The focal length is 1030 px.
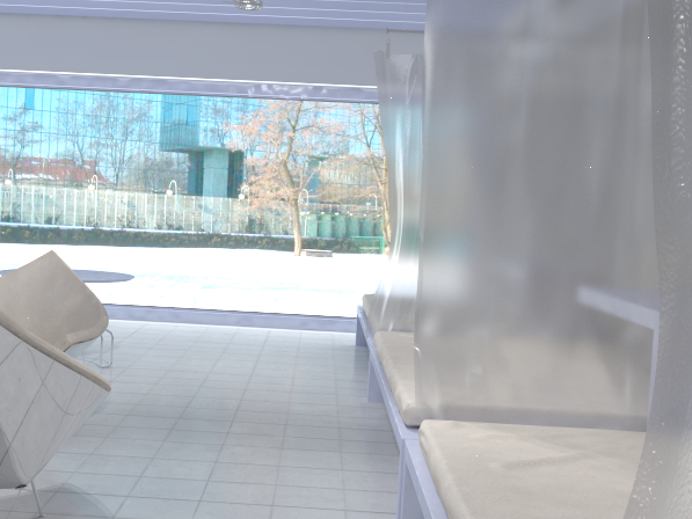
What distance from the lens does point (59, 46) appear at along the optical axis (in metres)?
8.17

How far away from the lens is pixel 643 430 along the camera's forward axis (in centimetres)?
331

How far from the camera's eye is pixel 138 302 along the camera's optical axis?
10.1m

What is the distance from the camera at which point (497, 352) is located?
10.9ft

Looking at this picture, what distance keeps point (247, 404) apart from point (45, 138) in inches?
224

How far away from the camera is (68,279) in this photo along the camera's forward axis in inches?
185

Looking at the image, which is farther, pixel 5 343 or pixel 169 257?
pixel 169 257

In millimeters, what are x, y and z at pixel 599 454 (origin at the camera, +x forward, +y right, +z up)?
(2821, 680, -526)

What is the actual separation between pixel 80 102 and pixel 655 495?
9.44m

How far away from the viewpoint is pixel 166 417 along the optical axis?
4791mm

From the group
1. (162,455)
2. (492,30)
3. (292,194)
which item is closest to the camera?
(492,30)

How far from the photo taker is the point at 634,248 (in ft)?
11.0

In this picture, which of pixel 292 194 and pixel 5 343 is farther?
pixel 292 194

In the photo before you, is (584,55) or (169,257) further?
(169,257)

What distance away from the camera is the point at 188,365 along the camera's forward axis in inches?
249

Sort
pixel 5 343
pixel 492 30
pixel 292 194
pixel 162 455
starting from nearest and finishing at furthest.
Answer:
pixel 5 343 < pixel 492 30 < pixel 162 455 < pixel 292 194

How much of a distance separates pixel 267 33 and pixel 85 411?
5816 mm

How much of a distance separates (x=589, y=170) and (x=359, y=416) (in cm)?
220

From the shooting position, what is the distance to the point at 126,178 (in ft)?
32.8

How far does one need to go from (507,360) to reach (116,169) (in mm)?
7326

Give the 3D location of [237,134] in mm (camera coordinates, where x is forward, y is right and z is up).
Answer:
(10003, -1066, 1218)

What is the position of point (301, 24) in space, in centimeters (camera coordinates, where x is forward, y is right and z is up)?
(818, -35, 187)

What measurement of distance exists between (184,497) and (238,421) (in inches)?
50.7
